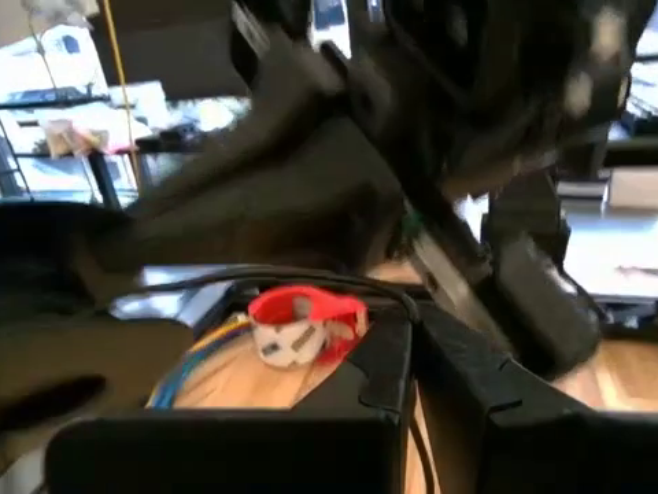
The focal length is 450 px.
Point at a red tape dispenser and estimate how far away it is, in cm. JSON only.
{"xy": [307, 320], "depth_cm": 47.1}
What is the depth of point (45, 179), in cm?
366.5
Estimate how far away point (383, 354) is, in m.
0.075
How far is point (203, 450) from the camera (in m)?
0.035
